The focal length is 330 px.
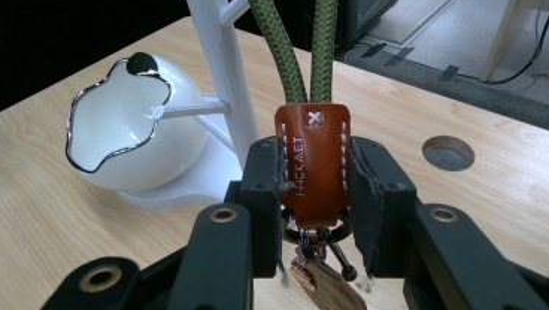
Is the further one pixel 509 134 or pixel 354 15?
pixel 354 15

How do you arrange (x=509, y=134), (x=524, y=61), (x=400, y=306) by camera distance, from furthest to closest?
1. (x=524, y=61)
2. (x=509, y=134)
3. (x=400, y=306)

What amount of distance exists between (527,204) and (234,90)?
26.8cm

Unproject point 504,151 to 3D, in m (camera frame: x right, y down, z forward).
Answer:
(0.230, -0.004, 0.312)

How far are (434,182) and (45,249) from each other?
1.221 feet

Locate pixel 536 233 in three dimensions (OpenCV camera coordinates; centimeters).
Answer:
(21.2, 6.4, 25.3)

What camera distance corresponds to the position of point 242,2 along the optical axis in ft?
0.49

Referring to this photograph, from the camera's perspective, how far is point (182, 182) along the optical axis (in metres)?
0.33

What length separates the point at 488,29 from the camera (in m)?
1.63

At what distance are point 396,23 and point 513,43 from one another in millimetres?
592

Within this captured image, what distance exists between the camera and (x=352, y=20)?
160.8 cm

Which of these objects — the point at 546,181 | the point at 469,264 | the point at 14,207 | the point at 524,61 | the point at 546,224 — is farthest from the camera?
the point at 524,61

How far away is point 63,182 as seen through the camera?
373mm

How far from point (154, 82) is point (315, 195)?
300 mm

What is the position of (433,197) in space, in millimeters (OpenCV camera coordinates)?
(145, 39, 289)

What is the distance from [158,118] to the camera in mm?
161

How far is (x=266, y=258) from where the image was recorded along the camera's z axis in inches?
3.09

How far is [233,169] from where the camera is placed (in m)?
0.33

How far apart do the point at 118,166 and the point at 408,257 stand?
24.5cm

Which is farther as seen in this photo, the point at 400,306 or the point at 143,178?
the point at 143,178

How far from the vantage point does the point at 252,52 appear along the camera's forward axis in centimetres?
50.8

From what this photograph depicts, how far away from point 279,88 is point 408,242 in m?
0.38
